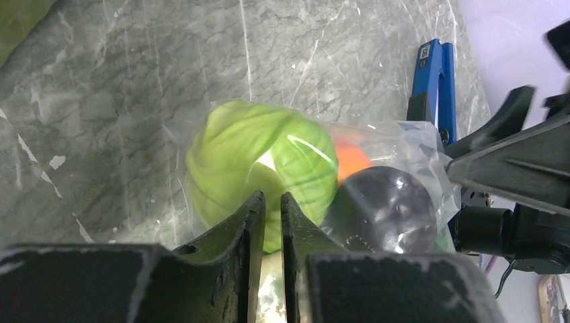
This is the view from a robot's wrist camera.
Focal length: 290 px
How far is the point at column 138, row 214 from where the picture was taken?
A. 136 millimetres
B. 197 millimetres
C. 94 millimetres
B
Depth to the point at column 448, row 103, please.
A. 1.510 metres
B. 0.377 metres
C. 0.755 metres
B
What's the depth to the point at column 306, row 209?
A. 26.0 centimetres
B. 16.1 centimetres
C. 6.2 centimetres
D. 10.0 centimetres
B
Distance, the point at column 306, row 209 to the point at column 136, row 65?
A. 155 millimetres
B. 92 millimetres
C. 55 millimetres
A
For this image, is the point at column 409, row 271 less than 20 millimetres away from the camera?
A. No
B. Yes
A
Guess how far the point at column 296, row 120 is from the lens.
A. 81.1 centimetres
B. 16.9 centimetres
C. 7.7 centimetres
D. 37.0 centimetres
B
